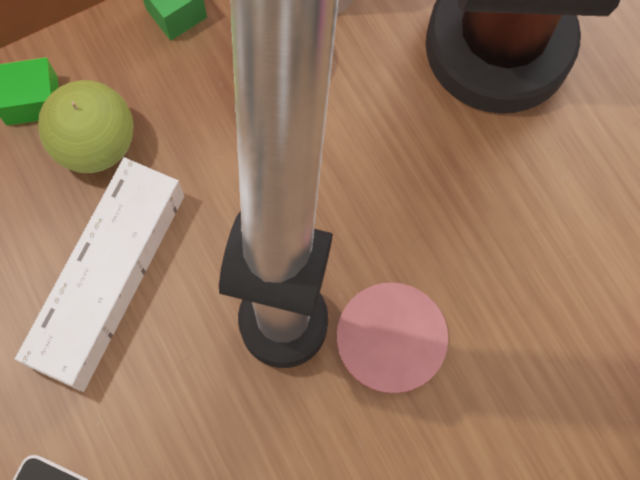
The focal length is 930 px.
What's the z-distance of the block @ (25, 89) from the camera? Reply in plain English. I'd say 30 inches.
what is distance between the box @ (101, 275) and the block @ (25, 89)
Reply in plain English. Approximately 7 inches.
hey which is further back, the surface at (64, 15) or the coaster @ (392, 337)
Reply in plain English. The surface at (64, 15) is the farther one.
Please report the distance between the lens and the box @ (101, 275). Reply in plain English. About 28 inches.
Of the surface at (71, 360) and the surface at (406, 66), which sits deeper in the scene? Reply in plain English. The more distant is the surface at (406, 66).
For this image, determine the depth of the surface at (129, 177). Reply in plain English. I'd say 29 inches.
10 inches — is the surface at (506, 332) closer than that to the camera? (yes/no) No.
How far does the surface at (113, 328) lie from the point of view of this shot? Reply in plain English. Estimated at 29 inches.
